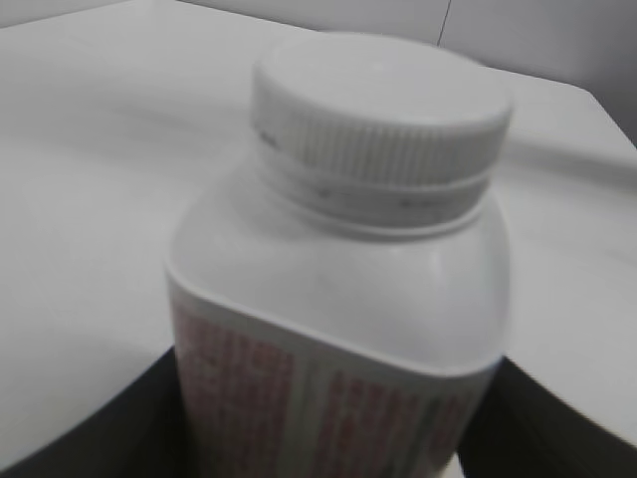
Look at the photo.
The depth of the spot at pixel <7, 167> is 25.3 cm.
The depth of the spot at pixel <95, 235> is 22.0 cm.
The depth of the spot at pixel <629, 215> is 29.0 cm.
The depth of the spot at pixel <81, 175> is 26.0 cm.
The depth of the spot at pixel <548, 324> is 20.3 cm.
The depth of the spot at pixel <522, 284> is 22.3 cm.
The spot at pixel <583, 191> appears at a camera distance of 30.8 cm.
